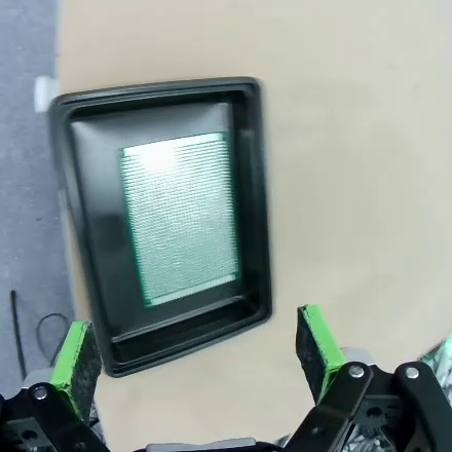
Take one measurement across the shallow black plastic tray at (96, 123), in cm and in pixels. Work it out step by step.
Real size ≈ 13.3 cm
Edges: (77, 237), (266, 213)
Size in pixels = √((266 - 77)² + (237 - 213)²) = 191 px
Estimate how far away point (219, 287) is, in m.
0.29
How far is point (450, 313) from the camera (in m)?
0.52
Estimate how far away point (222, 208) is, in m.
0.28
